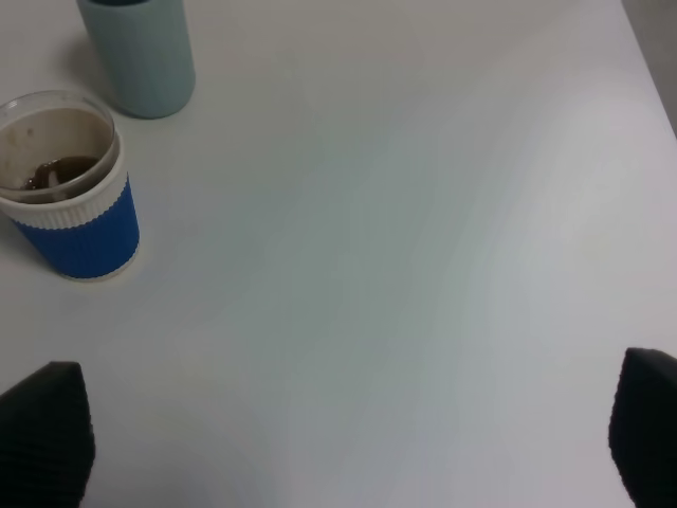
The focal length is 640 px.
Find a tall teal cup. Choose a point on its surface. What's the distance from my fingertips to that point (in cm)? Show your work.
Where the fingertips would meet: pixel (361, 421), depth ~ 12.0 cm
Tall teal cup: pixel (140, 36), depth ~ 39.8 cm
Forward = object depth - fingertip depth = 39.8 - 12.0 = 27.8 cm
Right of the fingertips ~ -12.6 cm
Down from the fingertips ~ -16.8 cm
Straight-line distance = sqrt(forward**2 + right**2 + down**2) = sqrt(27.8**2 + (-12.6)**2 + (-16.8)**2) = 34.8 cm
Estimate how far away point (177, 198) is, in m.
0.430
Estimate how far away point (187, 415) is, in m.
0.340
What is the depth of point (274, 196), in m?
0.436
